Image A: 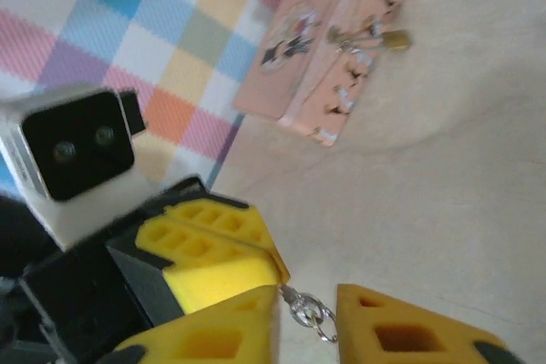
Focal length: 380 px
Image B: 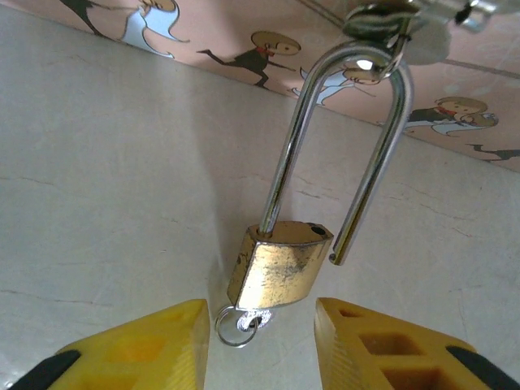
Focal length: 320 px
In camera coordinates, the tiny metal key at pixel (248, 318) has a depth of 4.4 in.
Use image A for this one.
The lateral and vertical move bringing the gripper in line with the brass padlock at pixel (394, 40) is 4.3 in to the right and 0.2 in up.
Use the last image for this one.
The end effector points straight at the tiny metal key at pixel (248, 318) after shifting 0.2 in to the left and 0.6 in down.
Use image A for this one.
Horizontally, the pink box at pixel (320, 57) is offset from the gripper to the right.
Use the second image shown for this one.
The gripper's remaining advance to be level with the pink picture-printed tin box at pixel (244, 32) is 1.0 in.
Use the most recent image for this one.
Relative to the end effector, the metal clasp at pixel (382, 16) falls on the right.
